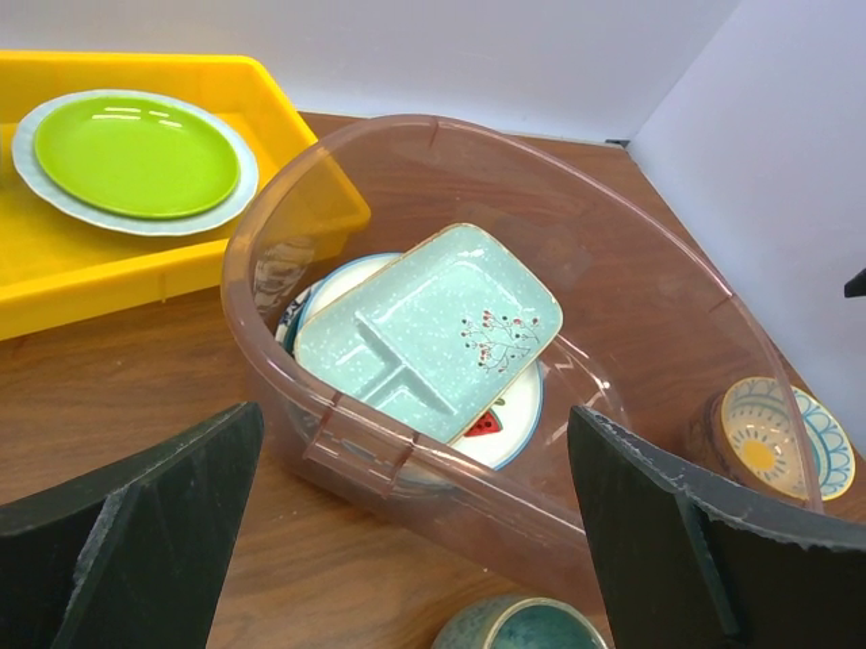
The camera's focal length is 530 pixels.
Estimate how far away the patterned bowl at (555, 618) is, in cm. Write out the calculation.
True size ≈ 8.6 cm
Edges: (448, 621), (589, 621)
Apparent size = 589 - 448 = 141 px
Distance from the camera = focal length * true size / apparent size = 530 * 8.6 / 141 = 32.3 cm
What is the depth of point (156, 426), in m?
0.36
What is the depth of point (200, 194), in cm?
45.1
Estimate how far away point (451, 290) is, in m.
0.45
